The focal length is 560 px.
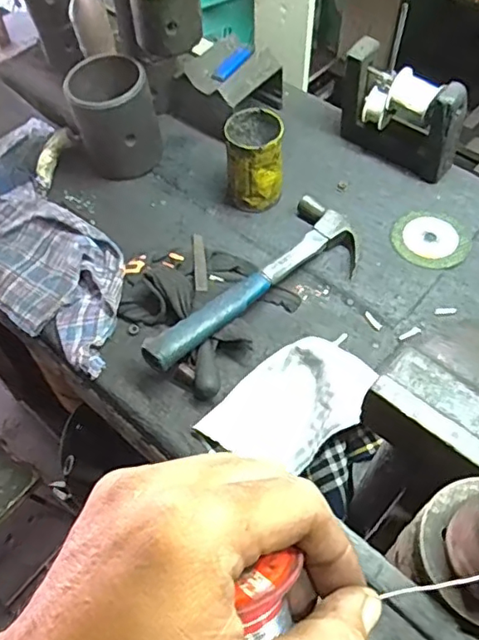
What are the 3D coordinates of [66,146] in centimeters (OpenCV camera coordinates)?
(-26.4, -26.4, 86.1)

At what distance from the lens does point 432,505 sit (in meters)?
0.289

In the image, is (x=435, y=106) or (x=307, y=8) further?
(x=307, y=8)

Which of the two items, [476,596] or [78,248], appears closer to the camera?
[476,596]

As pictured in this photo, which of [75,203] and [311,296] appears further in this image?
[75,203]

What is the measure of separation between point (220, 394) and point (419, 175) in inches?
17.63

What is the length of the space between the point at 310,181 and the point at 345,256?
0.146 meters

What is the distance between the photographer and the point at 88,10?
2.796 feet

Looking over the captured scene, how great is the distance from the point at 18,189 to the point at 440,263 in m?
0.618

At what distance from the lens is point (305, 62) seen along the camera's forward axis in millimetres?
1074

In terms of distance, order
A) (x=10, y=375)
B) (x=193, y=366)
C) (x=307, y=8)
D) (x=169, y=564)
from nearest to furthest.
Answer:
(x=169, y=564) → (x=193, y=366) → (x=307, y=8) → (x=10, y=375)

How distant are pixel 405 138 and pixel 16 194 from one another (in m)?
0.573

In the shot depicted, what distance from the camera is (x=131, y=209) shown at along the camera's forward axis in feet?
2.682

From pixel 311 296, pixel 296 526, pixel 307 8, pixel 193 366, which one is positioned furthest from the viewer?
pixel 307 8

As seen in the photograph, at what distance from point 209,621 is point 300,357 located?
473 millimetres

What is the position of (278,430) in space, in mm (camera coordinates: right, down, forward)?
(41, 117, 593)

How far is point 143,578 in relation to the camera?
0.494 feet

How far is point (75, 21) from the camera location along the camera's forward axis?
85.1 centimetres

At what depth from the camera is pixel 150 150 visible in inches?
33.38

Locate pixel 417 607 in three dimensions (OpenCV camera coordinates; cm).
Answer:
(8.6, 13.8, 27.0)

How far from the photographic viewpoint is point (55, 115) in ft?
3.414

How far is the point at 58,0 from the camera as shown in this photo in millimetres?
889

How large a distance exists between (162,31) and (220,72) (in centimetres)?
13.1
